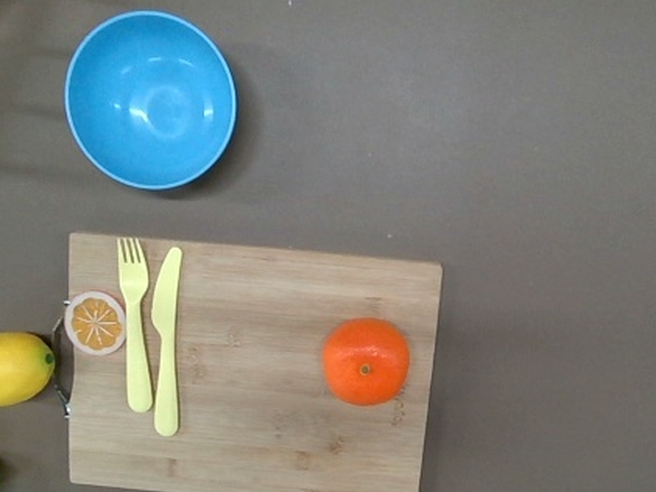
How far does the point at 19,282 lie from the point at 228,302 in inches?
7.64

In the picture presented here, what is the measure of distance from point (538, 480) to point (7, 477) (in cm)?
50.9

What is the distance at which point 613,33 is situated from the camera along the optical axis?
511mm

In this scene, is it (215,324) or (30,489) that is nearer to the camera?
(215,324)

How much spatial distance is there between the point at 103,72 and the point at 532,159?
36.3cm

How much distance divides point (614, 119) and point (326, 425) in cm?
37.1

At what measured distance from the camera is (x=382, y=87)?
528mm

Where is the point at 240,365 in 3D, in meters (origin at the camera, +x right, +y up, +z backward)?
(-0.078, -0.108, -0.543)

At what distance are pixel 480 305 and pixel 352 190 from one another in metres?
0.15

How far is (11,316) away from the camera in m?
0.56

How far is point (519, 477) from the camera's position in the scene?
54.5cm

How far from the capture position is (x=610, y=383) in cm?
53.3

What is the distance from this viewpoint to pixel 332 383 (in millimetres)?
489

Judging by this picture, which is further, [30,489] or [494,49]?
[30,489]

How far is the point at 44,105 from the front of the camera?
1.799 ft

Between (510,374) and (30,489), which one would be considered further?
(30,489)

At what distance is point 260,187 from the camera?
21.31 inches

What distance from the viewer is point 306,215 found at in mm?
541

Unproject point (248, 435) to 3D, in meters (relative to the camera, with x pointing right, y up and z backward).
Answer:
(-0.073, -0.174, -0.548)

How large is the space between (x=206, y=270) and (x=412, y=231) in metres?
0.18

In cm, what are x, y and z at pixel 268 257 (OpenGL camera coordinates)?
(-5.1, -1.1, -53.3)
